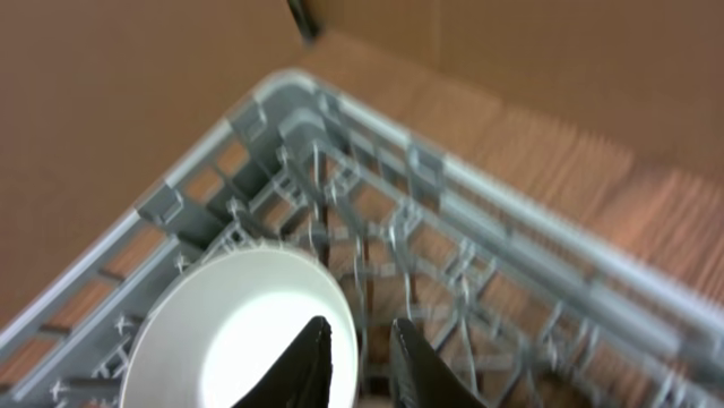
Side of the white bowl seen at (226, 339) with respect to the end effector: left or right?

Left.

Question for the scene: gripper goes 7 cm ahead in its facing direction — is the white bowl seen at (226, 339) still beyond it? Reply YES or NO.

YES.

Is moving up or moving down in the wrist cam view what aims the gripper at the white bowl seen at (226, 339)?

Down.

